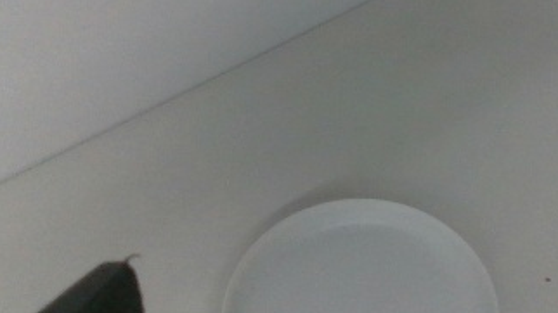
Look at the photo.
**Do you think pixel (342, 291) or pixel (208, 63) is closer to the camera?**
pixel (342, 291)

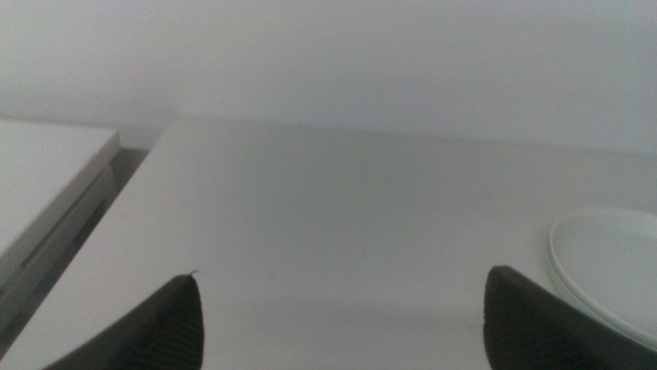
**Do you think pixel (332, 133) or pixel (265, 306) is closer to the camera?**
pixel (265, 306)

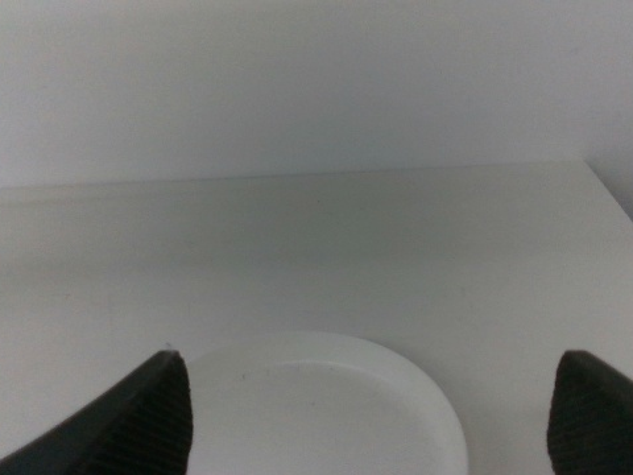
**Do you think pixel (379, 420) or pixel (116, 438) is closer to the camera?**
pixel (116, 438)

